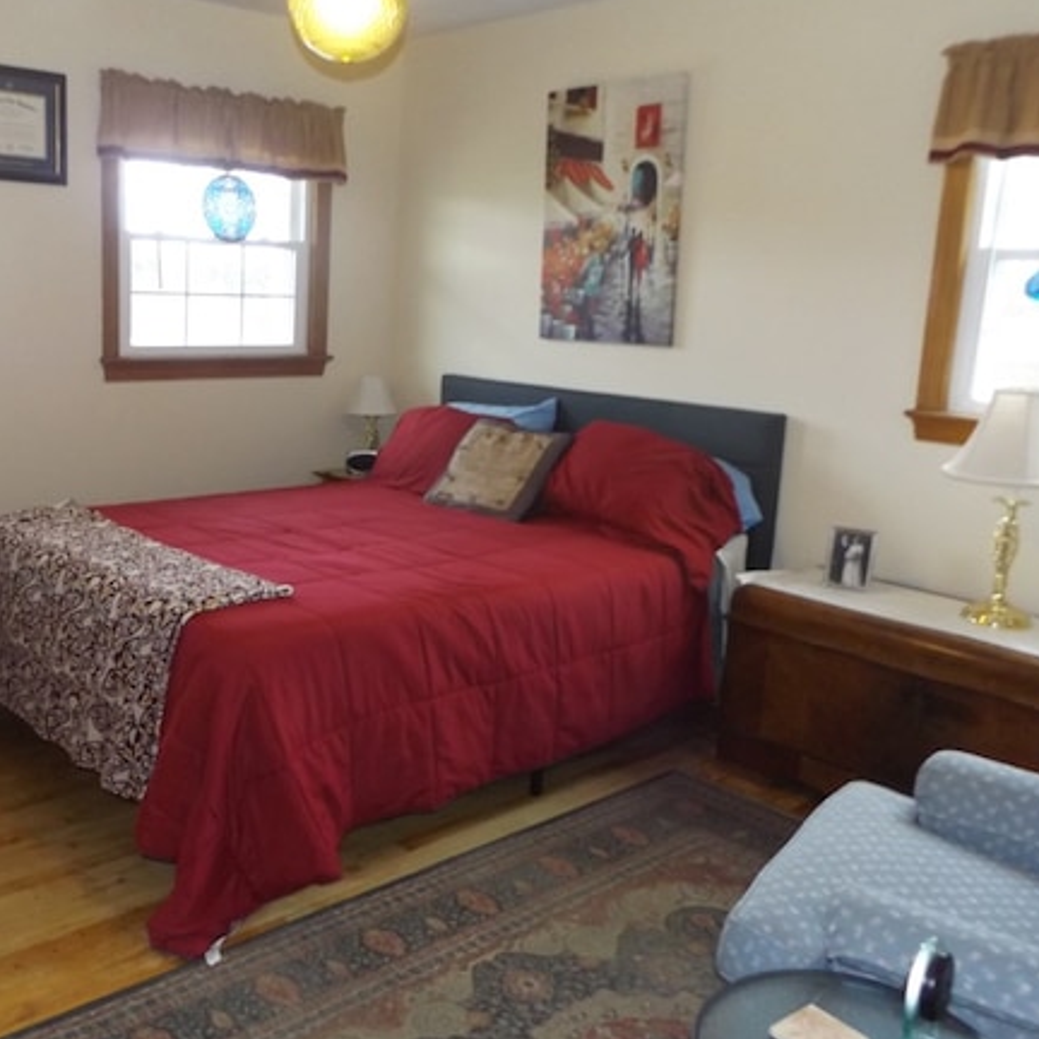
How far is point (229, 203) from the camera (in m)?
4.60
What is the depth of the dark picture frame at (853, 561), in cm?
336.9
